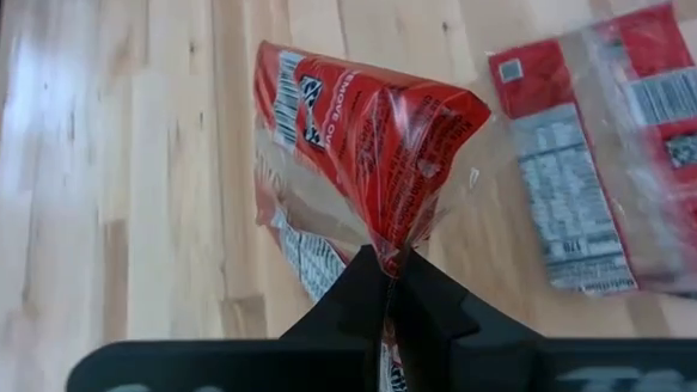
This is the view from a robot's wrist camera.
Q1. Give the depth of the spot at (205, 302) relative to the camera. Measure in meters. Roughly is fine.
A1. 0.29 meters.

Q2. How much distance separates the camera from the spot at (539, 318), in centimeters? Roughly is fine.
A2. 22 centimeters.

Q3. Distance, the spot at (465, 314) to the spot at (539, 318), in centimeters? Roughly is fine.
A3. 19 centimeters.

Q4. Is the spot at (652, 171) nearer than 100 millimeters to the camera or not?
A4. Nope.

